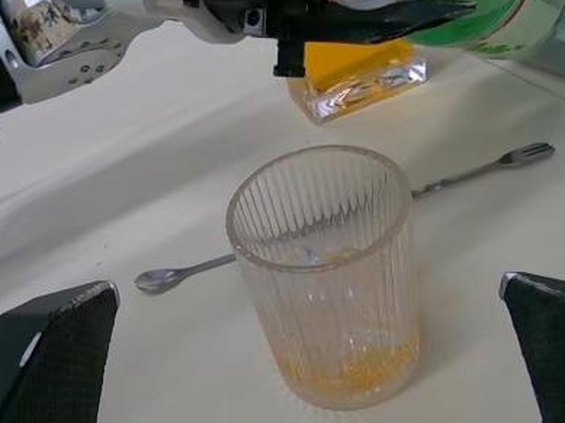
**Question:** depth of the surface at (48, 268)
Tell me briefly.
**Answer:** That's 342 millimeters.

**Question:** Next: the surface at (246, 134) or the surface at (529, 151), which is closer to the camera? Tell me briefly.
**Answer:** Pretty sure it's the surface at (529, 151).

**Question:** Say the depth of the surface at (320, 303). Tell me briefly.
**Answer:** About 200 millimeters.

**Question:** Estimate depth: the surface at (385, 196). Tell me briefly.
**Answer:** Approximately 226 millimeters.

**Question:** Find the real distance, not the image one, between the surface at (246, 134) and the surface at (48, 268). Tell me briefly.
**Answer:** Roughly 163 millimeters in a straight line.

